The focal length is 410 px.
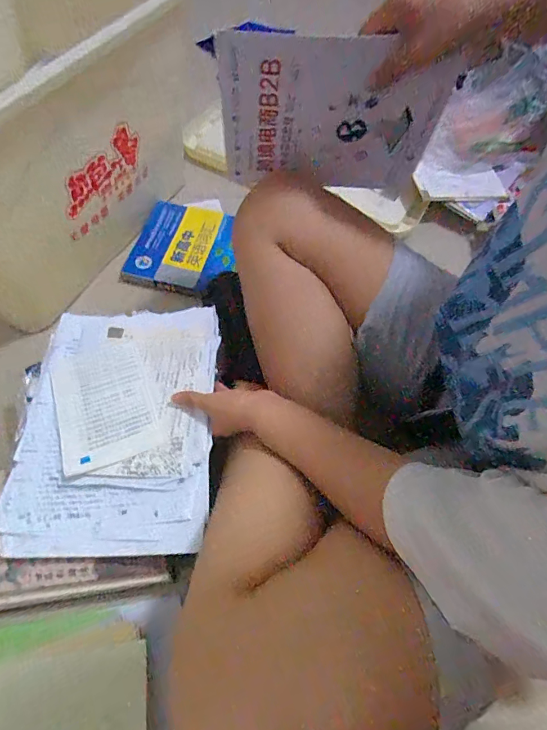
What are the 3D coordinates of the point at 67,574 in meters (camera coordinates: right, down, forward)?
(-0.211, 0.215, 0.424)

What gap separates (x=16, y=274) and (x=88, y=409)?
10.36 inches

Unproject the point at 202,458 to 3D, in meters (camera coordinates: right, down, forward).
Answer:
(-0.076, 0.100, 0.443)

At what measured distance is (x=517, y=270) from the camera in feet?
0.957

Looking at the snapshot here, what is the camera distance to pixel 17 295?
24.24 inches

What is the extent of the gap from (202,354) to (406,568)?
0.323 metres

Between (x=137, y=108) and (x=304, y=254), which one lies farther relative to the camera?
(x=137, y=108)

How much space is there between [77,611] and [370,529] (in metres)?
0.340

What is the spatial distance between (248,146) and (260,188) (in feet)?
0.165

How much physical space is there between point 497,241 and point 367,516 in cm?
23.6

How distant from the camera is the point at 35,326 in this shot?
0.659 meters

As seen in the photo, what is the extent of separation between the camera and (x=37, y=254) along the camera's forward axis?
1.923 ft

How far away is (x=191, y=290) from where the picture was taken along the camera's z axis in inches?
26.65

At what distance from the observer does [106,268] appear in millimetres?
685

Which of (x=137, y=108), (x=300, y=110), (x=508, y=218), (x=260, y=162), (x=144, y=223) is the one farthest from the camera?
(x=144, y=223)

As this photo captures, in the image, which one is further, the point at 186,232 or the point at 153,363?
the point at 186,232

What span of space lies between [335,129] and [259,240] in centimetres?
14.8

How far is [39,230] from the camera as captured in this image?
1.835 ft

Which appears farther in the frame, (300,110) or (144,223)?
(144,223)

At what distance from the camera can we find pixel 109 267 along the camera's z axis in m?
0.689

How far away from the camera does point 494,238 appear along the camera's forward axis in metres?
0.312

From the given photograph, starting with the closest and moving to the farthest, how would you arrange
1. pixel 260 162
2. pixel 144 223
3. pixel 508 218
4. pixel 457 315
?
1. pixel 508 218
2. pixel 457 315
3. pixel 260 162
4. pixel 144 223

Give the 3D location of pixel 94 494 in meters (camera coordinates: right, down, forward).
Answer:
(-0.192, 0.139, 0.445)
